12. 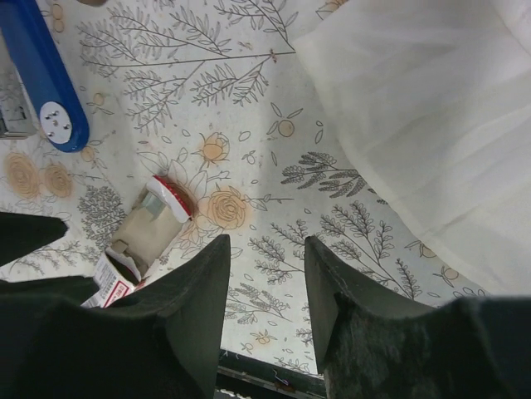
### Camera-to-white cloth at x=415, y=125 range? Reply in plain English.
It's roughly 14.3 centimeters from the lens.

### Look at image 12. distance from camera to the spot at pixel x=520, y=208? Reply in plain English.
Roughly 14.3 centimeters.

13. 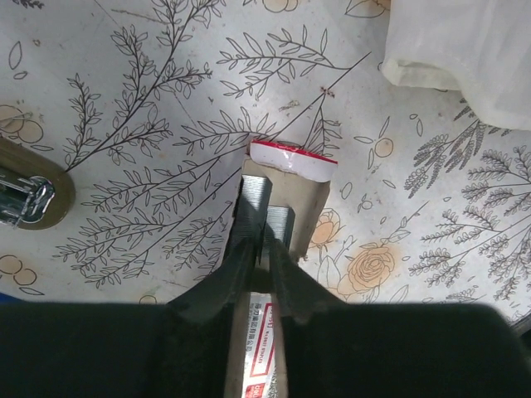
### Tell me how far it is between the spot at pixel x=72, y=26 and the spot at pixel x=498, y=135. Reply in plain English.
My estimate is 18.8 centimeters.

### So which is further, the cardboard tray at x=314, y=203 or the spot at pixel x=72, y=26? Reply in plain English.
The cardboard tray at x=314, y=203, it's more distant.

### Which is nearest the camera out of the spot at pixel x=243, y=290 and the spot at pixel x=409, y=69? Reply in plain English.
The spot at pixel x=243, y=290 sits closer.

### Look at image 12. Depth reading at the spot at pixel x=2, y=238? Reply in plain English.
It's about 18.3 centimeters away.

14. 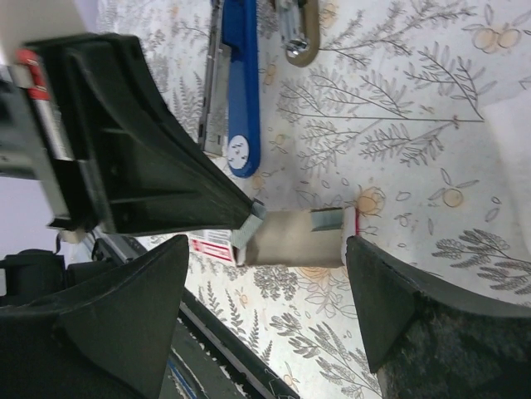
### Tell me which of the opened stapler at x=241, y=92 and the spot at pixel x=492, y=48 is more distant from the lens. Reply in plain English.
the opened stapler at x=241, y=92

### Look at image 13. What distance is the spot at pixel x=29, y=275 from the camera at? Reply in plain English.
About 13.7 centimeters.

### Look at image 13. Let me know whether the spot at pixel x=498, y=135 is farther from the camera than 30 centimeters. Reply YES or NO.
NO

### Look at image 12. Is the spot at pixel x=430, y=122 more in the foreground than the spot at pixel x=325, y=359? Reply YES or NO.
NO

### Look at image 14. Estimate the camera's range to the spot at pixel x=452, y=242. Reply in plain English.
About 16.3 centimeters.

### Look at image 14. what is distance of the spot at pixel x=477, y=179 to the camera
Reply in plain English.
I'd estimate 15.5 centimeters.

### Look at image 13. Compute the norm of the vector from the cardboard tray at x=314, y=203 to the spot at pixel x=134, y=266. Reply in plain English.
I get 8.5 centimeters.

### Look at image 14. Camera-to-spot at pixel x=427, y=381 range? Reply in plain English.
Somewhere near 7.4 centimeters.

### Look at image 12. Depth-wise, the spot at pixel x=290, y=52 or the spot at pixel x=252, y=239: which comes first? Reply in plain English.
I'd say the spot at pixel x=290, y=52.

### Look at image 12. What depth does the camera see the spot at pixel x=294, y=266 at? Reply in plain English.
Roughly 20.4 centimeters.

